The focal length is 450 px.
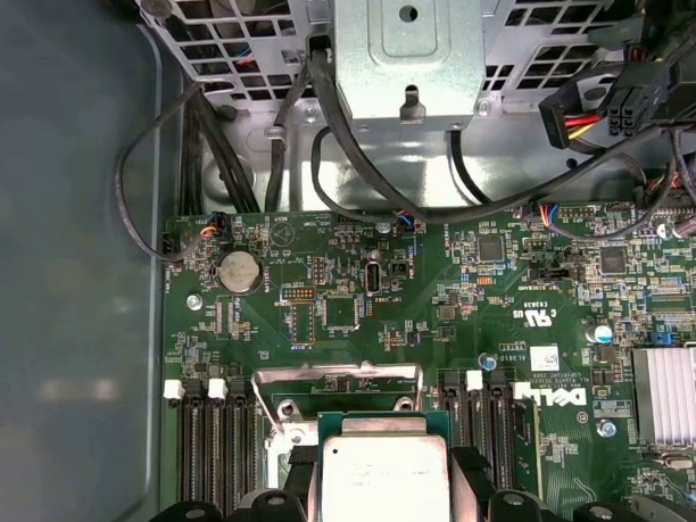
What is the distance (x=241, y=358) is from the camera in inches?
8.56

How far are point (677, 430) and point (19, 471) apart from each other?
0.252m

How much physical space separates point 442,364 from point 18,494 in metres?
0.166

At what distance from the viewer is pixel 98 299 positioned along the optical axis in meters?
0.175

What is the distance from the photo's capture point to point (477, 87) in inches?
5.74

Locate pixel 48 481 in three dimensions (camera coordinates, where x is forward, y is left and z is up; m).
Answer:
(0.143, 0.097, -0.072)

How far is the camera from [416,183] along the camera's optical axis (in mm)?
239

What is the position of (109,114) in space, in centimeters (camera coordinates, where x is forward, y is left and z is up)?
(18.7, 9.9, 6.1)

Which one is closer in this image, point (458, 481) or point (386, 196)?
point (458, 481)

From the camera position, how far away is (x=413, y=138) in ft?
0.797

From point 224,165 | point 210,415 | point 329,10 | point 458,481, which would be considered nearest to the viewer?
point 458,481

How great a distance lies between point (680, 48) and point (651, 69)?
0.062ft

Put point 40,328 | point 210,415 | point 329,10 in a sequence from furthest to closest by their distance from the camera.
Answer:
point 210,415 > point 329,10 > point 40,328

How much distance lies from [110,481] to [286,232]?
13.0cm

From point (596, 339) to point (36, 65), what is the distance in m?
0.243

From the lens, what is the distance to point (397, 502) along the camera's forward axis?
0.120 metres

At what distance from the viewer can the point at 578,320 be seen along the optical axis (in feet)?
0.697

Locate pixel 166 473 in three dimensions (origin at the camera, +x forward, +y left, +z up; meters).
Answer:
(0.210, 0.086, -0.101)

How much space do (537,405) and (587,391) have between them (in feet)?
0.079

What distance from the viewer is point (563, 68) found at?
215 mm

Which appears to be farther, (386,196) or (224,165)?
(224,165)

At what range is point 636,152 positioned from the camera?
0.224 metres

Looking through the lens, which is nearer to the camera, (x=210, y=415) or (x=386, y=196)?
(x=386, y=196)
